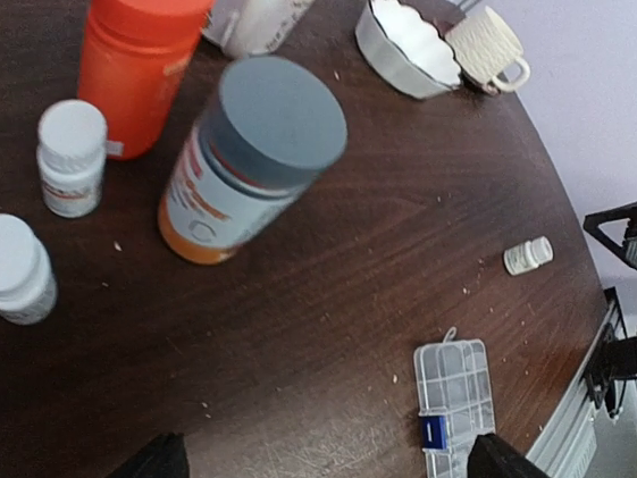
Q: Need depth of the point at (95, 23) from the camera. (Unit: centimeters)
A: 12.0
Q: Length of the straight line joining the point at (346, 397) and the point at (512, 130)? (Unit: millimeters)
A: 530
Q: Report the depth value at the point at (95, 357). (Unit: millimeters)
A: 156
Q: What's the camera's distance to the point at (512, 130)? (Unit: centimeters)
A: 55.7
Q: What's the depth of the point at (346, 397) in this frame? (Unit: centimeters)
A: 22.3
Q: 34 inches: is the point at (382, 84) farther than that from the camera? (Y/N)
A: N
